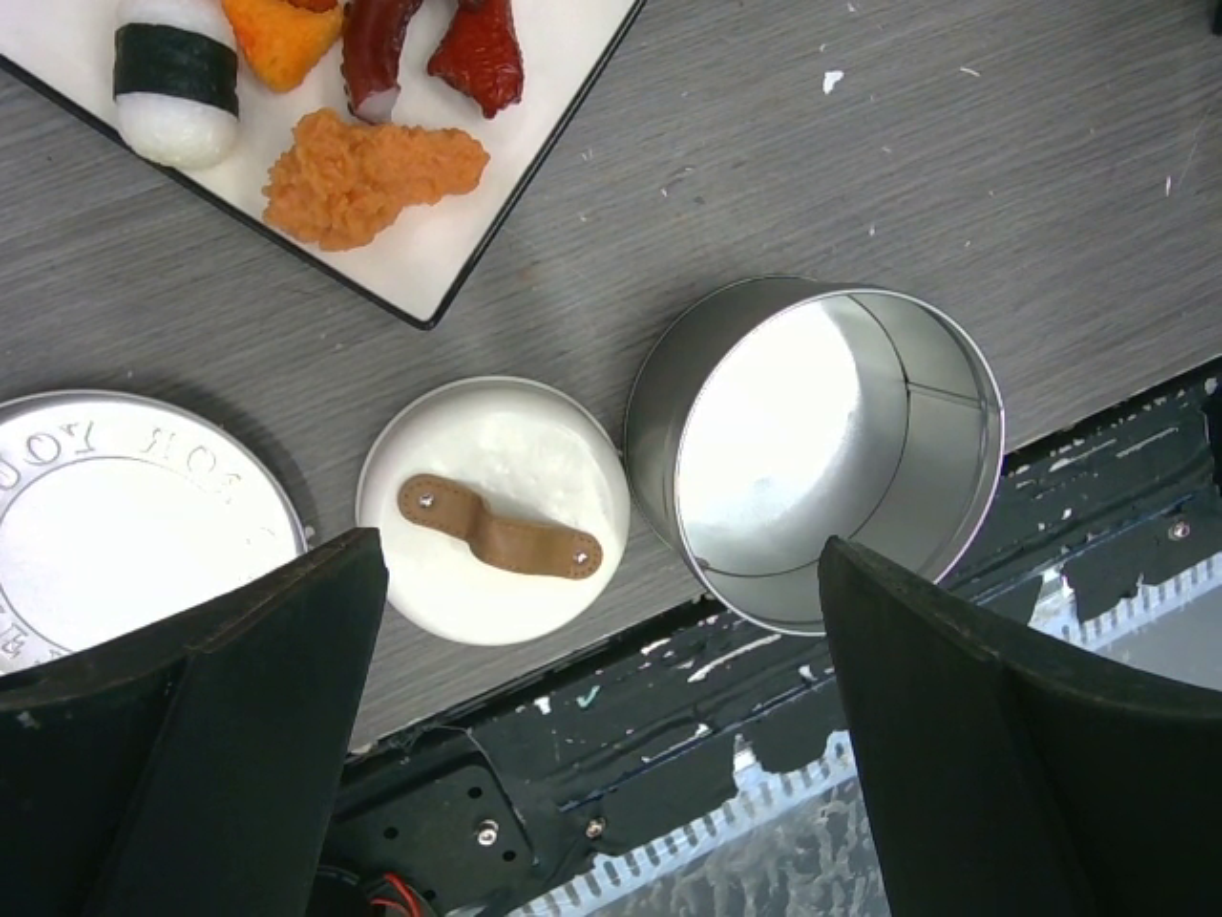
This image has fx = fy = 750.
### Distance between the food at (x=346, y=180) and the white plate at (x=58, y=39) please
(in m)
0.098 m

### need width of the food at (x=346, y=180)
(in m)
0.035 m

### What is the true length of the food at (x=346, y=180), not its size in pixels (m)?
0.054 m

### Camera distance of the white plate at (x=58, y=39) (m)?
0.223 m

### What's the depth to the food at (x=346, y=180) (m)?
0.221 m

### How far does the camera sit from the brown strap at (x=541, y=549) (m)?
0.281 m

